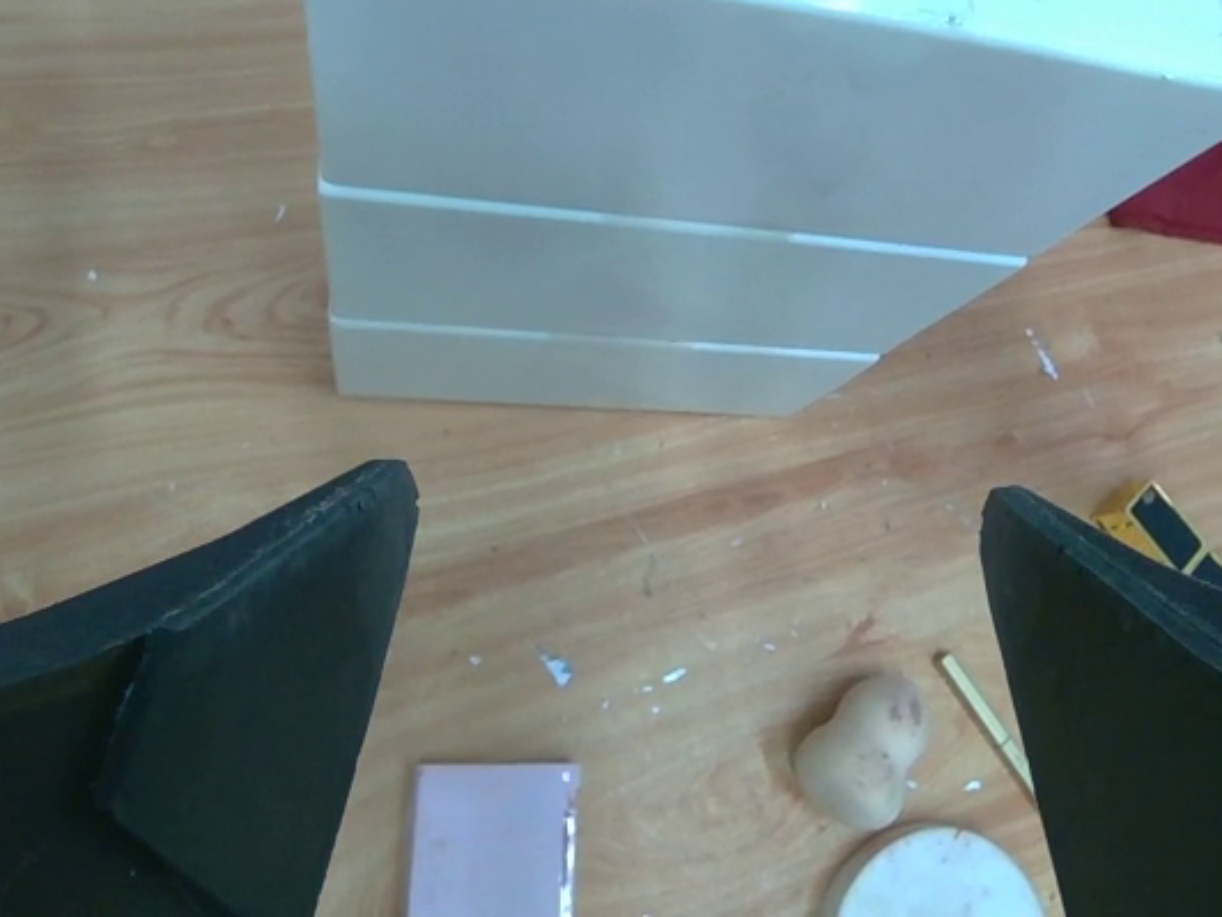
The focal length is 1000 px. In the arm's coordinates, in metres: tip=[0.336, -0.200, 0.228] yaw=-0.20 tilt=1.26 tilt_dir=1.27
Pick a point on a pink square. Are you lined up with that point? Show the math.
Pink square: at (495, 835)
Where the gripper would land if lowered vertically: (517, 642)
Offset right in the picture ≈ -0.003 m
Offset up in the picture ≈ -0.061 m
Picture right, in the arm's axes = (cos(yaw), sin(yaw)) = (cos(-0.20), sin(-0.20)) = (0.980, -0.199)
Picture up, in the arm's axes = (-sin(yaw), cos(yaw)) = (0.199, 0.980)
Move = offset right · picture right + offset up · picture up = -0.003 · (0.980, -0.199) + (-0.061) · (0.199, 0.980) = (-0.015, -0.059) m
New position = tip + move = (0.336, -0.200) + (-0.015, -0.059) = (0.321, -0.259) m
Distance to move = √((-0.015)² + (-0.059)²) = 0.061 m
Lined up (within 0.02 m)? 0.061 ≥ 0.02, so no
